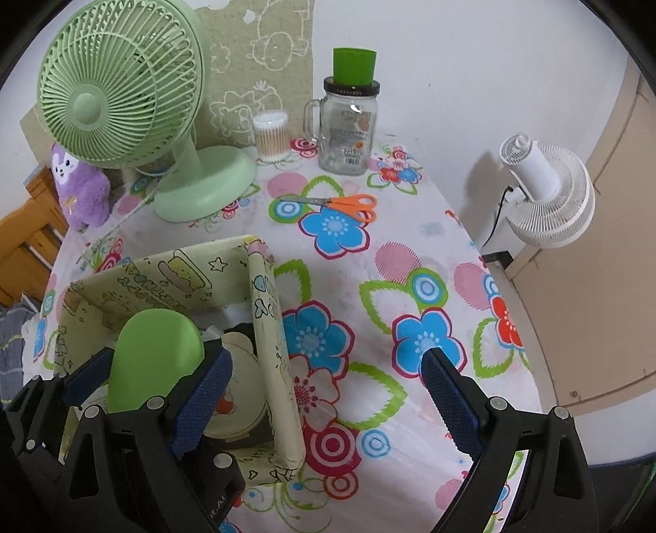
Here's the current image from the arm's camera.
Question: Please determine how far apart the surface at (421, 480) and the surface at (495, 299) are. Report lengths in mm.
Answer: 215 mm

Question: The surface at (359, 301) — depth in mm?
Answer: 249 mm

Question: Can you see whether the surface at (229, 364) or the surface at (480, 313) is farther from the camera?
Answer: The surface at (480, 313)

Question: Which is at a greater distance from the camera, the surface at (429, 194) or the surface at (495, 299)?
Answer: The surface at (429, 194)

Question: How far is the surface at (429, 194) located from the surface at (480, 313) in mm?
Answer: 192 mm

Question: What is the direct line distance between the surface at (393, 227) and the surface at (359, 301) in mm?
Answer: 112 mm

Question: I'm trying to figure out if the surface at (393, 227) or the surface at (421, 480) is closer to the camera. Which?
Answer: The surface at (421, 480)

